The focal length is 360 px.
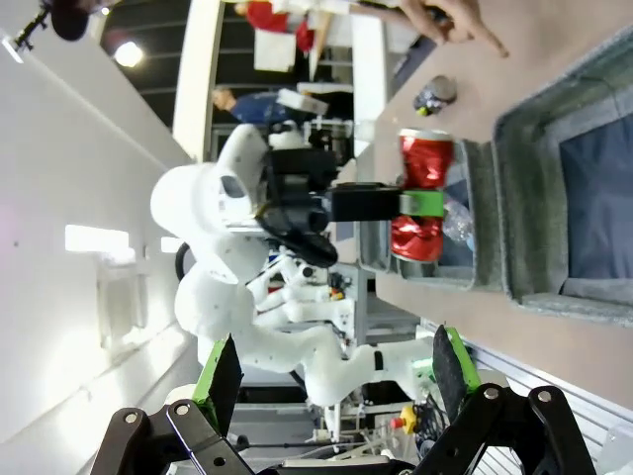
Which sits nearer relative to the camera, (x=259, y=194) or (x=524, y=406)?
(x=524, y=406)

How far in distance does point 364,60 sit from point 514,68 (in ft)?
5.28

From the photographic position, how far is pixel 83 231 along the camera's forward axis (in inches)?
91.21

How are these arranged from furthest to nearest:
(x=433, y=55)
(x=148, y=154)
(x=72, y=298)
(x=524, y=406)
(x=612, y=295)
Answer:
(x=148, y=154) > (x=72, y=298) > (x=433, y=55) > (x=612, y=295) > (x=524, y=406)

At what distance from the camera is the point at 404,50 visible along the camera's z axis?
264.4cm

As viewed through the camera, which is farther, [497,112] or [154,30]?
[154,30]

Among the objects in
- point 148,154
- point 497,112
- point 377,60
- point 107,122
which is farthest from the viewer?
point 148,154

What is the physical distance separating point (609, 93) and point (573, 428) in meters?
0.35

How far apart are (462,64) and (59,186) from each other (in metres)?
2.41

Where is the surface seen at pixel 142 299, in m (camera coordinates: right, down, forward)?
(-1.801, 0.550, 3.483)

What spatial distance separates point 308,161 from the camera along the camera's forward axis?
363mm

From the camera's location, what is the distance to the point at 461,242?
61.8 centimetres

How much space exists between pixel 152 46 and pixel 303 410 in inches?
261.18

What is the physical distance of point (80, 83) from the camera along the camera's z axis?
2.04 meters

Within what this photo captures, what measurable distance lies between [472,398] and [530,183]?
1.258 ft

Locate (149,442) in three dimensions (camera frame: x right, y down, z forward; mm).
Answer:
(-50, 60, 91)

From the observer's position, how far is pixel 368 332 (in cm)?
210.8

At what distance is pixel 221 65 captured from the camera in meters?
5.73

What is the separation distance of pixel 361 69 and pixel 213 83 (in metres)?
4.79

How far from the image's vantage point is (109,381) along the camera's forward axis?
8.031ft

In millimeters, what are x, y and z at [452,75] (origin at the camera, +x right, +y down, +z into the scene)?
(273, -339, 630)

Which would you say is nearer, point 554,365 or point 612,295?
point 612,295

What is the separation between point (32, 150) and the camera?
160.4cm
